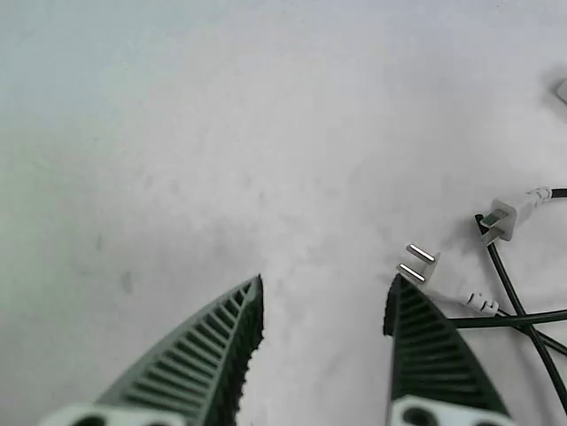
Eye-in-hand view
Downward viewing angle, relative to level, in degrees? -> 66°
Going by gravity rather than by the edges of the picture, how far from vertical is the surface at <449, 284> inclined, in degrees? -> 78°
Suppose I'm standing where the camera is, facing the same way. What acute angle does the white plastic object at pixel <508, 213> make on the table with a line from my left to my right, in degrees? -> 41°
